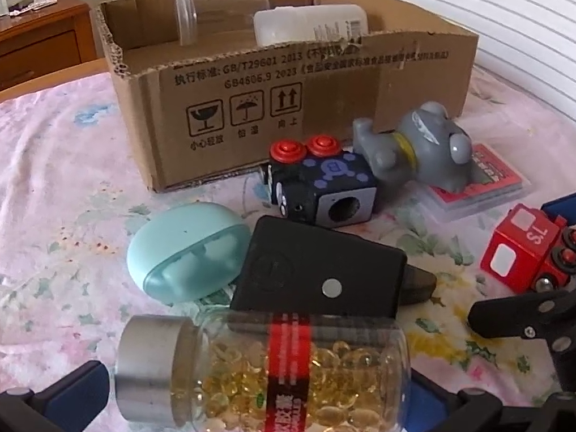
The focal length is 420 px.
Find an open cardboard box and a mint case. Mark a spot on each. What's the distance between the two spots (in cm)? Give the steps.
Open cardboard box: pixel (308, 111), depth ≈ 23.6 cm
Mint case: pixel (190, 250), depth ≈ 18.3 cm
Offset in the image plane ≈ 10.4 cm
Depth offset = 23.6 - 18.3 = 5.3 cm
Total distance = √(offset in the image plane² + depth offset²) = √(10.4² + 5.3²) = 11.7 cm
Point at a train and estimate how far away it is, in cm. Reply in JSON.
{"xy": [532, 248], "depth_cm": 16.8}
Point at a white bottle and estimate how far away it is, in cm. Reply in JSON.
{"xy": [308, 26], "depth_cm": 30.0}
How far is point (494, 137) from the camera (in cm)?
27.9
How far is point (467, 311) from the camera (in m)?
0.179
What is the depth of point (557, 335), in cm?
12.0
